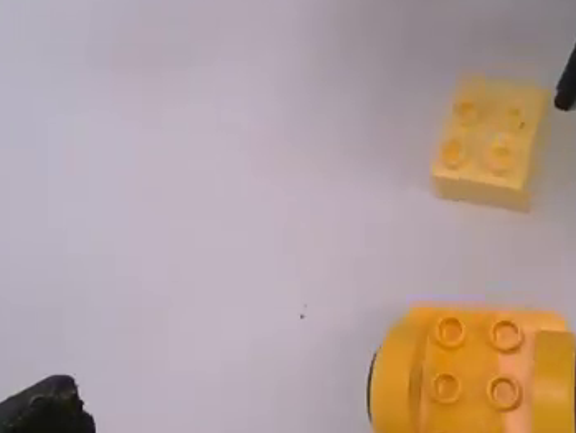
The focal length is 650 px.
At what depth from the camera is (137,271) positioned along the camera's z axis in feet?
0.895

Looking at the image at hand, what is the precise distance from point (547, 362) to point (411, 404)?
0.038 meters

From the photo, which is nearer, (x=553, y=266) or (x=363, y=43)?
(x=553, y=266)

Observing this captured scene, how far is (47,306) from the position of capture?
0.286m

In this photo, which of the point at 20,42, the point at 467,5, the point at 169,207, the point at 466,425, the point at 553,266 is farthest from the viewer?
the point at 20,42

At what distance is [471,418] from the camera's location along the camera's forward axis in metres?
0.173

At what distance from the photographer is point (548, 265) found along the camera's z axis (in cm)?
20.1

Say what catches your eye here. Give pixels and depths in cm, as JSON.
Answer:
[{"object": "loose pale yellow four-stud brick", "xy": [487, 156], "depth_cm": 20.2}]

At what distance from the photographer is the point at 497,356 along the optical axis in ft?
0.578

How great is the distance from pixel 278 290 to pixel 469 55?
11.7cm

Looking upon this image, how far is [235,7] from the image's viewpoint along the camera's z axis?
31.4cm

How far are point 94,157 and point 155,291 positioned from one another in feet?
0.267

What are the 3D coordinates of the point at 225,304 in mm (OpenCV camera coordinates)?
(-22, 33, 249)

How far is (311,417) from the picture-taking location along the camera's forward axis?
217mm

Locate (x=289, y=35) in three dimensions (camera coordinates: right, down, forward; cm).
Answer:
(0.1, -8.2, 29.1)

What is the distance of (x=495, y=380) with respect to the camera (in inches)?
6.77

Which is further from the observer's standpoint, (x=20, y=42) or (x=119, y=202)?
(x=20, y=42)

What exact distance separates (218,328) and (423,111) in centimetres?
11.2
